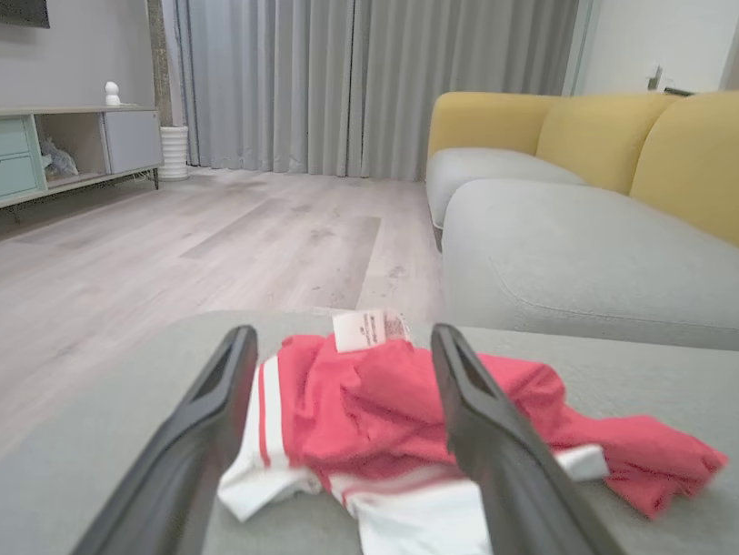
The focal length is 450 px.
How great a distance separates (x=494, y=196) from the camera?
1233 millimetres

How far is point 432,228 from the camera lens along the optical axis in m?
2.29

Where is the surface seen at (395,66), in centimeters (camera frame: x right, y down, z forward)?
(19.2, -157.3, 342.3)

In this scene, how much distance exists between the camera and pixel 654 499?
0.749 feet

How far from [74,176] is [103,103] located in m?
0.72

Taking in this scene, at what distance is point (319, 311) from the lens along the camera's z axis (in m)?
1.30

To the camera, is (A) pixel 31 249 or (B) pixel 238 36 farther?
(B) pixel 238 36

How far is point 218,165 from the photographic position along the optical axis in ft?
12.28

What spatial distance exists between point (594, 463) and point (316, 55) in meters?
3.69

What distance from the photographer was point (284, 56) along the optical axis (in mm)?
3450

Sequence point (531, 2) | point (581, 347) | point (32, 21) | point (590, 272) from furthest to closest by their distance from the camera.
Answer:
point (531, 2), point (32, 21), point (590, 272), point (581, 347)

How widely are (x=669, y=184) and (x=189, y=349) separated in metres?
1.45

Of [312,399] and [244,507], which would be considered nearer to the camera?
[244,507]

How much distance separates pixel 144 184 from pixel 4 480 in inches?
120.85

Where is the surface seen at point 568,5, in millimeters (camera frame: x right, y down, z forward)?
(1372, -1877, 3215)

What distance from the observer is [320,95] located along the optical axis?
352.1 cm

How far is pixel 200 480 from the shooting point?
0.228 feet

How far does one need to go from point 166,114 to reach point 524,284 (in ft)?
10.03

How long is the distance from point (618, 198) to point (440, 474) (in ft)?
4.46

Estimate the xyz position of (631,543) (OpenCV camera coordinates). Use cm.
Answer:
(13.1, 13.3, 21.8)

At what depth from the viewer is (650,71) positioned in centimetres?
213.7

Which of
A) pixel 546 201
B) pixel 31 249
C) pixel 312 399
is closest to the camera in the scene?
pixel 312 399
